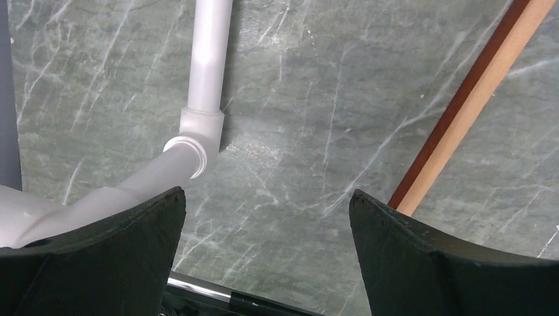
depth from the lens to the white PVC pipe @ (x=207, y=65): 208 mm
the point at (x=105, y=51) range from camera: 239 mm
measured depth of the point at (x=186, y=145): 205 mm
